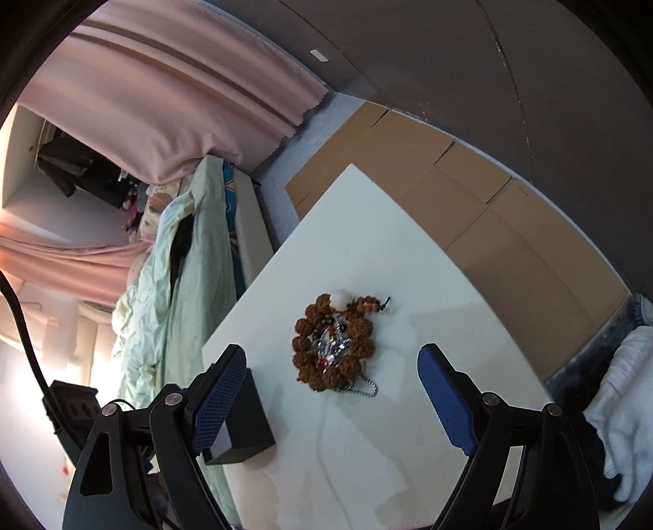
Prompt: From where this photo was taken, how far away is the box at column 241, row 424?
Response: 9.4 inches.

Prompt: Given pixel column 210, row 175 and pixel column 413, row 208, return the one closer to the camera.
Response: Pixel column 413, row 208.

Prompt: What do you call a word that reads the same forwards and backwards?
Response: a palindrome

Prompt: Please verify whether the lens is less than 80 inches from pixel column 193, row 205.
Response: Yes.

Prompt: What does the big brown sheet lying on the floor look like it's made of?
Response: It looks like it is made of cardboard.

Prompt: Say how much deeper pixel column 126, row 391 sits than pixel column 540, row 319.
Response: 18.7 inches.

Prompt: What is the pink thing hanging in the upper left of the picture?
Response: It looks like a pink curtain.

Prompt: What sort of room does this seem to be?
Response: a bedroom

